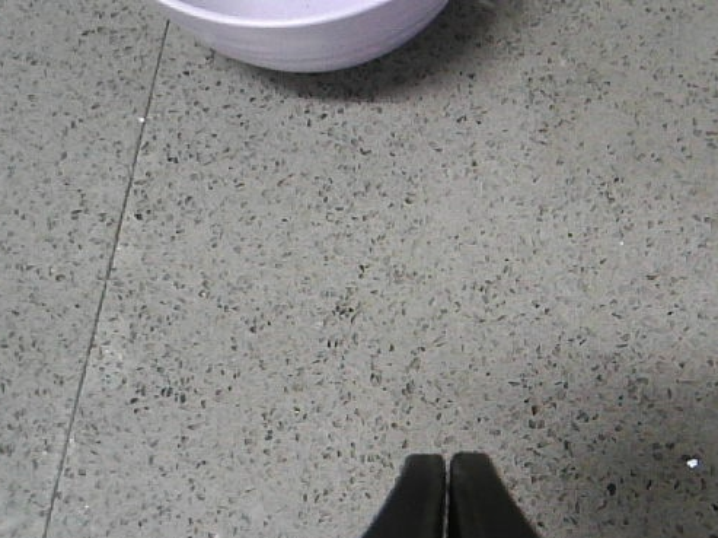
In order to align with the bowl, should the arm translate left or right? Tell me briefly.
Left, that's it.
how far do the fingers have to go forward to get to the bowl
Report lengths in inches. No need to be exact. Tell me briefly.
Still 5 inches.
